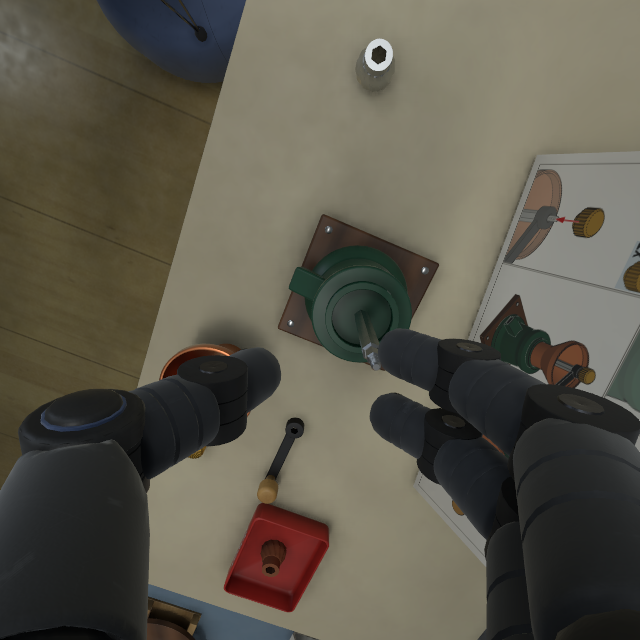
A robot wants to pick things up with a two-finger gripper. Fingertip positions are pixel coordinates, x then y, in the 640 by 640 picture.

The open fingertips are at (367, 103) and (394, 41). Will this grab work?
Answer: Yes

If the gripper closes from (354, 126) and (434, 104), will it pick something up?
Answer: No

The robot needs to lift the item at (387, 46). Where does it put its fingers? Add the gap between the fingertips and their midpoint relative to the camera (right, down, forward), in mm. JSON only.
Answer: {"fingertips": [[334, 74], [417, 61]], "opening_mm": 79, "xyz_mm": [53, -241, 329]}

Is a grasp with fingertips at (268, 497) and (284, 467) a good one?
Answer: Yes

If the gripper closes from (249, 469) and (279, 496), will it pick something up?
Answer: Yes

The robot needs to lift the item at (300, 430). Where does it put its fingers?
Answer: [[250, 471], [289, 488]]

